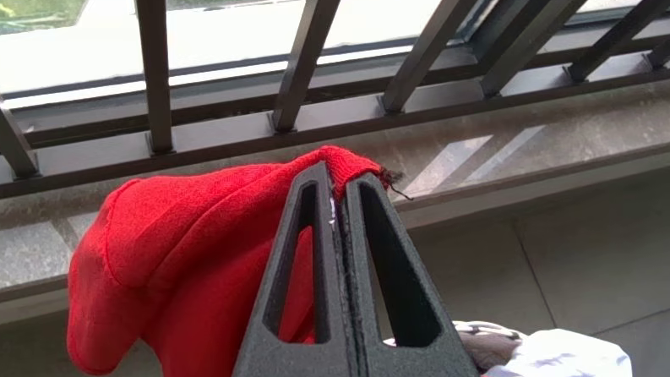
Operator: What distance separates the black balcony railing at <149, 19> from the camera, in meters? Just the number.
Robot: 0.390
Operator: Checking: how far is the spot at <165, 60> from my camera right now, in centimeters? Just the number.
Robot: 42.5
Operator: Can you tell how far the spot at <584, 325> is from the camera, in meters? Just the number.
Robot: 1.000
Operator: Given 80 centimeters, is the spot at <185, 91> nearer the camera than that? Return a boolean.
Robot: true
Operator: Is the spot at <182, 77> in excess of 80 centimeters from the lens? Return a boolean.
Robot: false
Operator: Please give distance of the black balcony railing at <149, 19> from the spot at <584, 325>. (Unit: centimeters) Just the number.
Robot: 91.0
